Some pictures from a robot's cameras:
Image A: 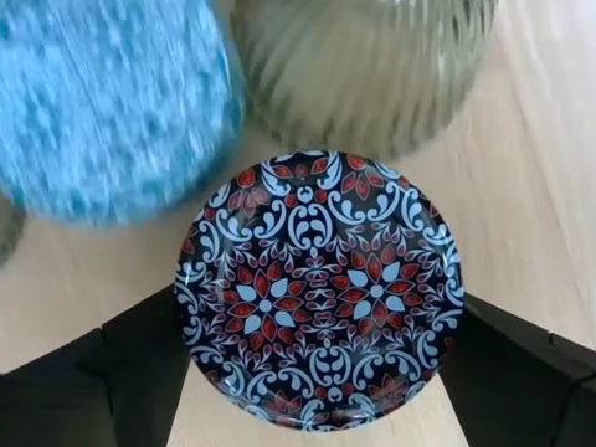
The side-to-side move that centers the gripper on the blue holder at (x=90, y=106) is 50 mm left.
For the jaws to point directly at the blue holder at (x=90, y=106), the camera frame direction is up.
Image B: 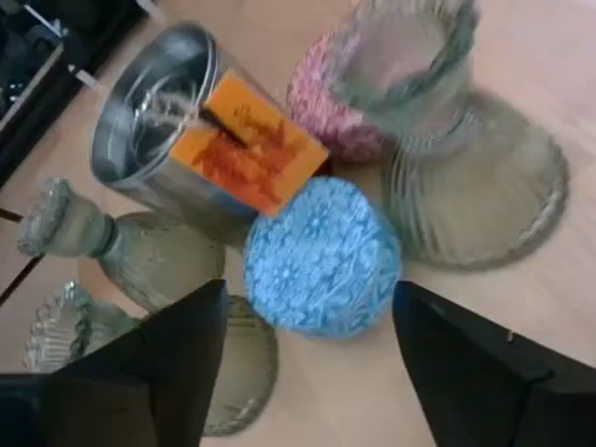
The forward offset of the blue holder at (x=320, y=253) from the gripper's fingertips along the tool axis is 44 mm.
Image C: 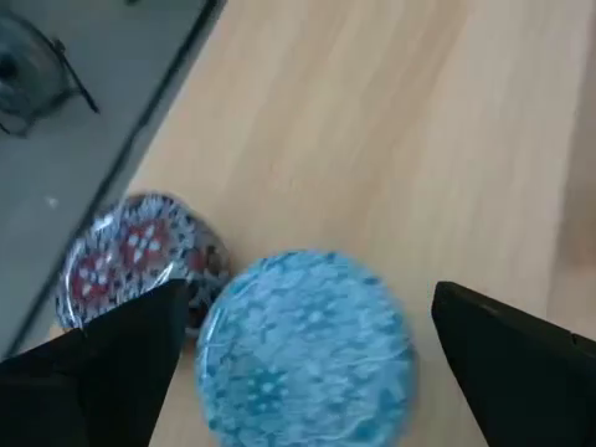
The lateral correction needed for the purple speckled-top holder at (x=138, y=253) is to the left.
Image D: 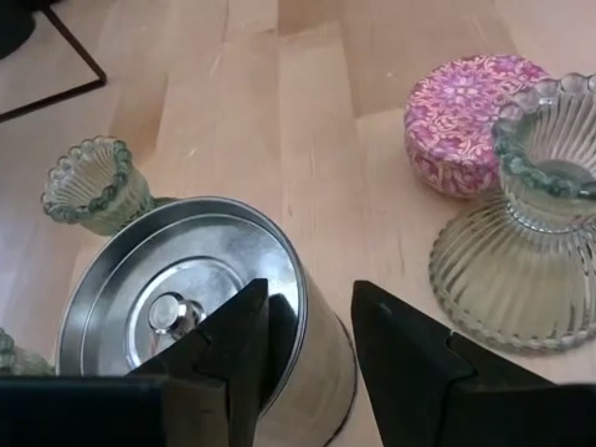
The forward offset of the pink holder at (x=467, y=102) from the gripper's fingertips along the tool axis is 74 mm.
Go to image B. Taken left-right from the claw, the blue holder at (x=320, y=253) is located 8 mm right.
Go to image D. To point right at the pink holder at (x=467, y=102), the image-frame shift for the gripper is up.
